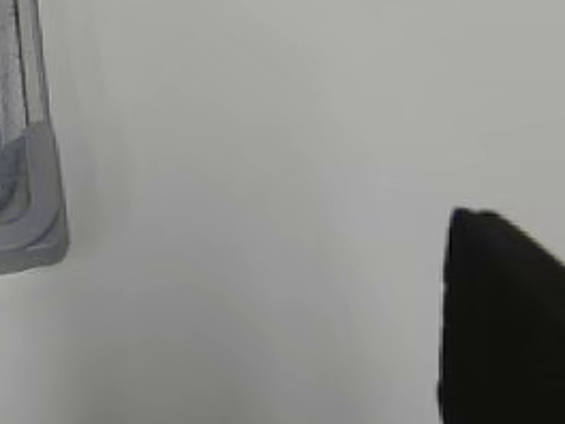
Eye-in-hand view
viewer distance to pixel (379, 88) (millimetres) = 401
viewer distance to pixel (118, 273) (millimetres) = 354
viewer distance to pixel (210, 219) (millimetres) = 367
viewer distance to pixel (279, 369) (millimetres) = 345
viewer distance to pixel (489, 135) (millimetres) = 396
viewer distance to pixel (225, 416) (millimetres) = 337
